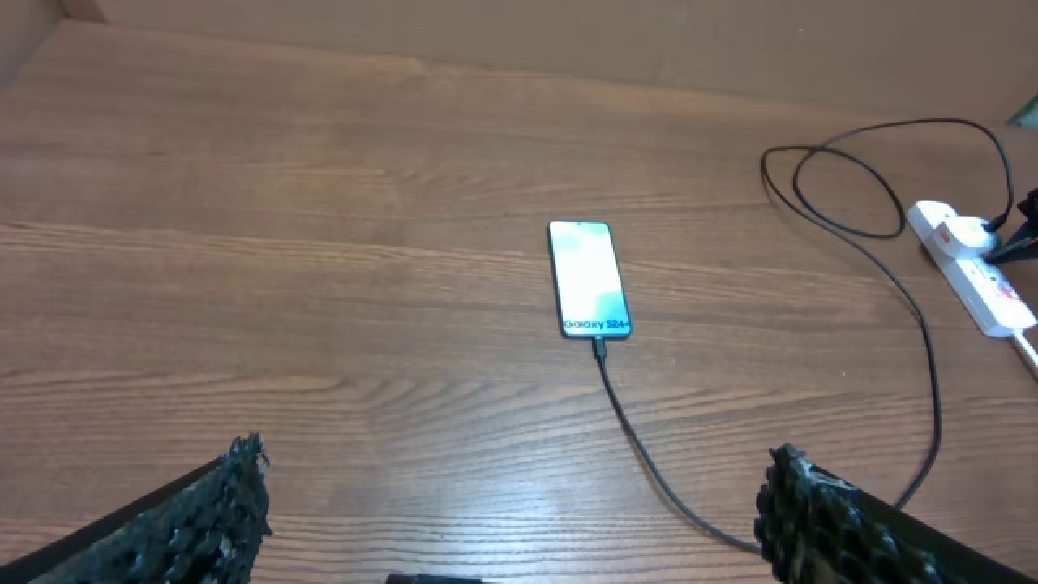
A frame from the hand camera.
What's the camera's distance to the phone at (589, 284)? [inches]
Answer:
22.9 inches
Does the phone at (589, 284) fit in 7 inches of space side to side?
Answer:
yes
